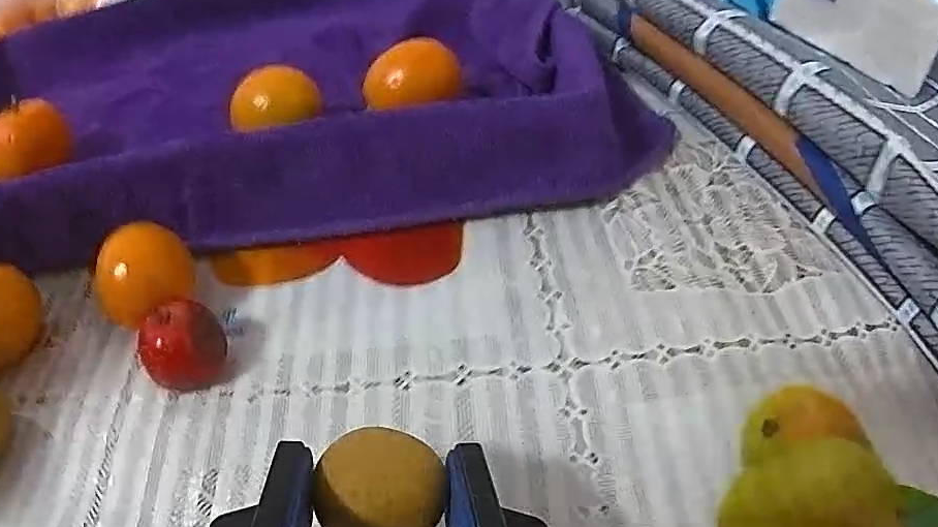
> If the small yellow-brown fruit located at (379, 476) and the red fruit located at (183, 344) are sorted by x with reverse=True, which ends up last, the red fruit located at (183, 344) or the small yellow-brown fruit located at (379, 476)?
The red fruit.
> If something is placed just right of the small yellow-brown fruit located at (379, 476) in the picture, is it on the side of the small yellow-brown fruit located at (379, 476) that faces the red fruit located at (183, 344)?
No.
